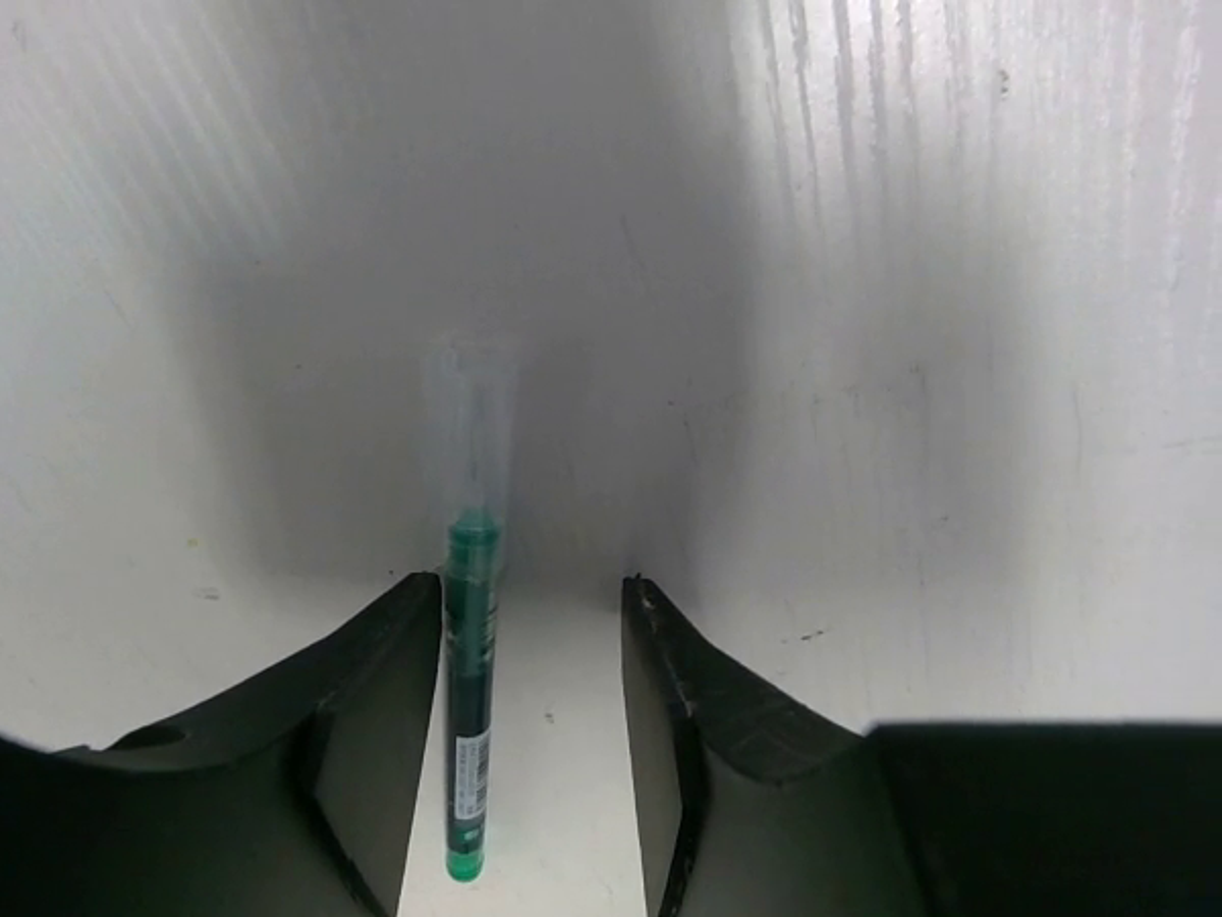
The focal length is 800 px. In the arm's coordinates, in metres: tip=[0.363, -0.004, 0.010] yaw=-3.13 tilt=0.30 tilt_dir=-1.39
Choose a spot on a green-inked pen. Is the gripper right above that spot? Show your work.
Green-inked pen: at (473, 392)
Going straight down, the gripper lands at: (527, 580)
Gap right in the image ~ -0.008 m
Gap up in the image ~ 0.039 m
Image right, in the arm's axes = (cos(yaw), sin(yaw)) = (cos(-3.13), sin(-3.13)) = (-1.000, -0.012)
Image up, in the arm's axes = (-sin(yaw), cos(yaw)) = (0.012, -1.000)
Move = gap right * image right + gap up * image up = -0.008 * (-1.000, -0.012) + 0.039 * (0.012, -1.000) = (0.008, -0.039) m
Target = tip + move = (0.363, -0.004) + (0.008, -0.039) = (0.371, -0.043) m
Length of the move = sqrt(0.008**2 + (-0.039)**2) = 0.040 m
Lined up (within 0.02 m)? 0.040 >= 0.02, so no
